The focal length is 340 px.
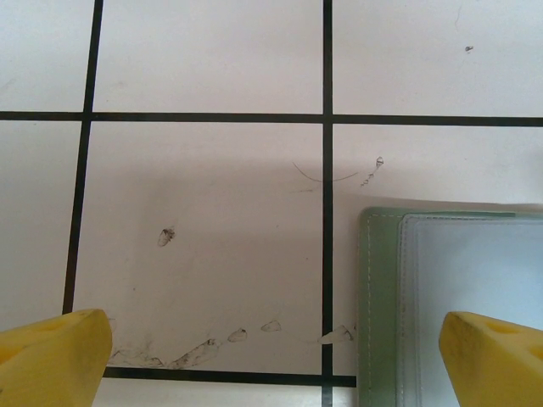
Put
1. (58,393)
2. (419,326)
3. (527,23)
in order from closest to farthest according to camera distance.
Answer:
1. (58,393)
2. (419,326)
3. (527,23)

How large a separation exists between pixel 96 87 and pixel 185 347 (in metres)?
0.112

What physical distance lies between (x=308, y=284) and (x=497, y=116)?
0.332 ft

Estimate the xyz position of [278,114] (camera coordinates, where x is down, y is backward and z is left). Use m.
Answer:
(-0.037, -0.136, -0.004)

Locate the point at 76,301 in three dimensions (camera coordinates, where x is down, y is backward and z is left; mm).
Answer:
(37, -129, 75)

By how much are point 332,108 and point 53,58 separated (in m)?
0.121

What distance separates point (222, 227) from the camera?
13.1cm

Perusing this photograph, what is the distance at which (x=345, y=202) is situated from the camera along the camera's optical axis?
13.1 centimetres

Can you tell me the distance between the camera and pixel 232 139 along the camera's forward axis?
135 millimetres

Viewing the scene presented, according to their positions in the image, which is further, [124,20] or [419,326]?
[124,20]

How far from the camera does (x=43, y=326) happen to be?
0.080 m

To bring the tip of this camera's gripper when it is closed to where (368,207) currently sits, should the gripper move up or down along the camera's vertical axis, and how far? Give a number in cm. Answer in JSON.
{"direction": "up", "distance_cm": 3.3}

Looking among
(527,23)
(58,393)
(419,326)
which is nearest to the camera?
(58,393)

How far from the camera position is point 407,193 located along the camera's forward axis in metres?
0.130

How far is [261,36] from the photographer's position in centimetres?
14.1

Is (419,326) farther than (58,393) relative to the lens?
Yes

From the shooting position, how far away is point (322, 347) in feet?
0.406

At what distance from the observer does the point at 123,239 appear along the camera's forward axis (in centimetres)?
13.1

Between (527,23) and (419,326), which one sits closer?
(419,326)

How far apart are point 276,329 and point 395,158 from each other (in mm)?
81

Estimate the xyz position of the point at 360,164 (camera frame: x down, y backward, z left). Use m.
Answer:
(-0.016, -0.132, -0.036)

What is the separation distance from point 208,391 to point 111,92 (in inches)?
4.92

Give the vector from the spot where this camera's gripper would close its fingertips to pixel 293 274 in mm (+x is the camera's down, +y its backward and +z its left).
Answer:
(-8, -34, -7)

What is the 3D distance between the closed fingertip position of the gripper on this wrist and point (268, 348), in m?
0.036

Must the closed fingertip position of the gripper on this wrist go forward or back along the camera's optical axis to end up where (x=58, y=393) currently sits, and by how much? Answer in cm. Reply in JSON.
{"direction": "back", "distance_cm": 2.1}

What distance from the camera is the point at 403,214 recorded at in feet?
0.422

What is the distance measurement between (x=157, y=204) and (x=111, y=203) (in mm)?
19
